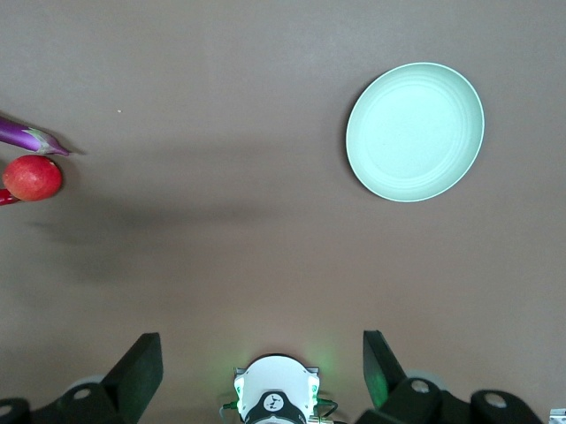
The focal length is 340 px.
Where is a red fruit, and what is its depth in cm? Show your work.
Position in the image: (32, 177)
Opposite edges: (31, 155), (31, 200)
Size in pixels = 200 - 155 = 45 px
True size ≈ 7.5 cm
Depth = focal length * true size / size in pixels = 340 * 7.5 / 45 = 56.7 cm
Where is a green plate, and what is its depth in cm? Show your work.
Position in the image: (416, 124)
Opposite edges: (415, 63), (415, 200)
Size in pixels = 200 - 63 = 137 px
True size ≈ 22.5 cm
Depth = focal length * true size / size in pixels = 340 * 22.5 / 137 = 55.8 cm
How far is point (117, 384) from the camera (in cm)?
11.3
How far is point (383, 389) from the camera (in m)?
0.117
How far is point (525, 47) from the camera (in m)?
0.528
